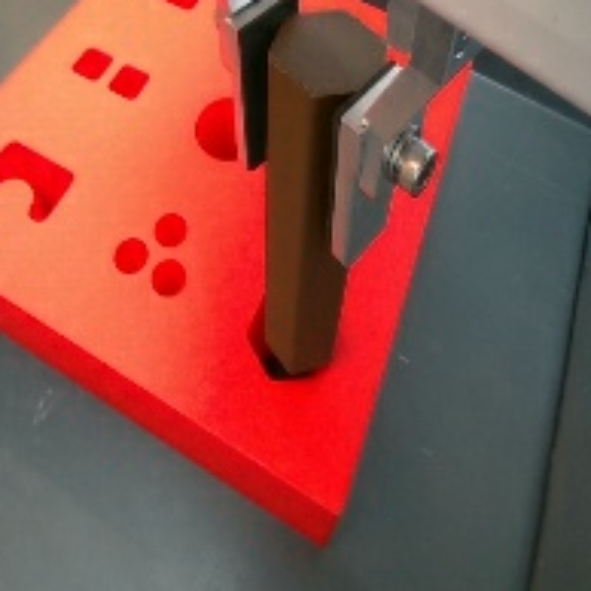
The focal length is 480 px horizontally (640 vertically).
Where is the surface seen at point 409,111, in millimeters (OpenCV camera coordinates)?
(27, -33, 113)

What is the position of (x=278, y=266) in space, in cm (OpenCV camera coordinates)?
(-0.6, -0.8, 17.0)

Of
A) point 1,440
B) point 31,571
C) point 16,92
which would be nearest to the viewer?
point 31,571

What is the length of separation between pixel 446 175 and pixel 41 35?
30.1cm

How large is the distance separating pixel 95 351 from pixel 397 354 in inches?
6.01

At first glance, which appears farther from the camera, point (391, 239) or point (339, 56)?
point (391, 239)

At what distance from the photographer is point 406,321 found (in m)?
0.269

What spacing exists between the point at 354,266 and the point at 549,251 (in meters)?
0.151

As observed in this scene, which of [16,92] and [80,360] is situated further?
[16,92]

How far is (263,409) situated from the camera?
0.624 ft

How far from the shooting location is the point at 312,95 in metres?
0.122

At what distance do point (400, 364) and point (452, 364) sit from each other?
0.094ft

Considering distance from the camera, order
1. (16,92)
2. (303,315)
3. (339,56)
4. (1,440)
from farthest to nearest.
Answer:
(16,92) > (1,440) > (303,315) > (339,56)

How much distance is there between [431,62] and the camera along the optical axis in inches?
4.29

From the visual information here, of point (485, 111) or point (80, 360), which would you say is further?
point (485, 111)

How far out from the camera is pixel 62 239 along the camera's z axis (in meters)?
0.214

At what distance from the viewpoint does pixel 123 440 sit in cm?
23.1

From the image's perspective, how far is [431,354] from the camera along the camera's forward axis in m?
0.262

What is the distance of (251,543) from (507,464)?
13.0cm

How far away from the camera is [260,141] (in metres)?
0.157

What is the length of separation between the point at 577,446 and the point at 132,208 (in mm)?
231

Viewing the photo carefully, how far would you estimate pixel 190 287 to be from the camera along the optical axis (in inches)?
8.24

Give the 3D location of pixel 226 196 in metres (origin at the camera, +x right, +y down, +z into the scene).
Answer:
(-0.033, -0.036, 0.231)
